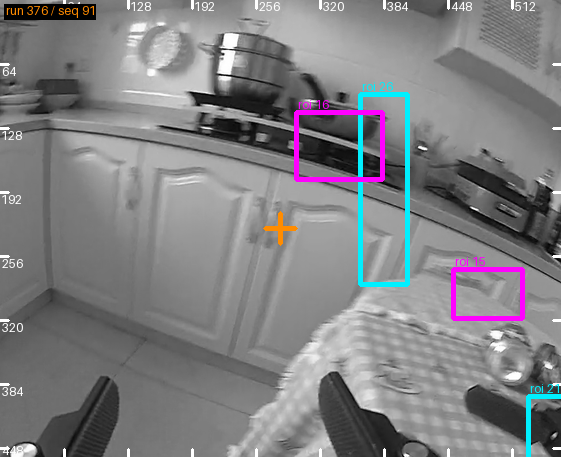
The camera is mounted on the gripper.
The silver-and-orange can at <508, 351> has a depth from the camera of 38.0 cm.
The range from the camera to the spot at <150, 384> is 105.0 cm.
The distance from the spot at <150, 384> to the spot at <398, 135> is 134.3 cm.
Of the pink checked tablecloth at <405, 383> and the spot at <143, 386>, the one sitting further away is the spot at <143, 386>.
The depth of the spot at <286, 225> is 100.3 cm.
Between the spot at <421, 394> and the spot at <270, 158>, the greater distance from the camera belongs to the spot at <270, 158>.
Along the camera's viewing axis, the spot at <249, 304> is 109.9 cm out.
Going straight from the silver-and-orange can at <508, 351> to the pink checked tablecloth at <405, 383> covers 18.4 cm.
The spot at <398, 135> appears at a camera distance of 139.4 cm.
